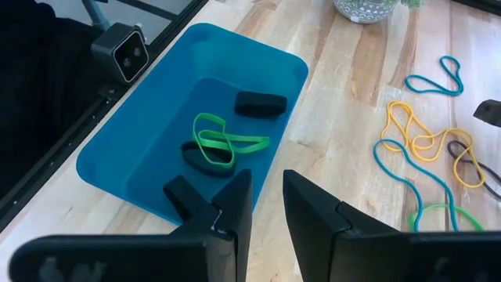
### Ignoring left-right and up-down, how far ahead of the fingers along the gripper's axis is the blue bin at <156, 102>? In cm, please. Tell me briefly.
Estimated 14.3 centimeters.

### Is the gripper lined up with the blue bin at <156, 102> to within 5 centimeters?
No

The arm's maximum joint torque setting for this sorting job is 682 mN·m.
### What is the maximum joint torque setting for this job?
682 mN·m

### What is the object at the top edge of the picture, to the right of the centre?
A patterned glass bowl or vase

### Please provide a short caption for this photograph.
A robot gripper is positioned above a wooden table holding a blue tray and several colourful bands.

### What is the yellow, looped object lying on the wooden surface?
A yellow band or cord

